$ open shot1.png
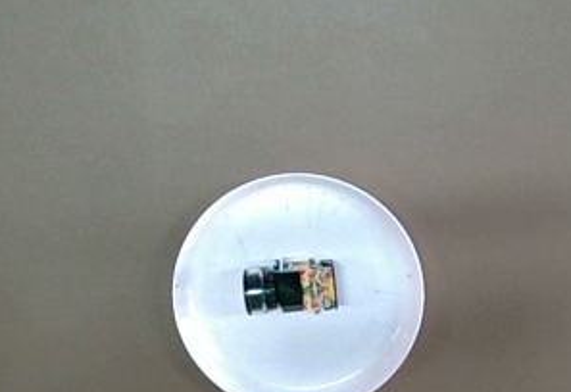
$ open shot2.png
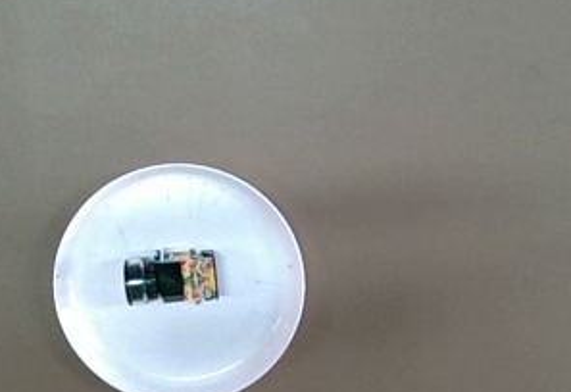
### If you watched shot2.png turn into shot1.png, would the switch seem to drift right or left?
Right.

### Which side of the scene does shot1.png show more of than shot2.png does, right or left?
Left.

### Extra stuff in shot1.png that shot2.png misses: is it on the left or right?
Left.

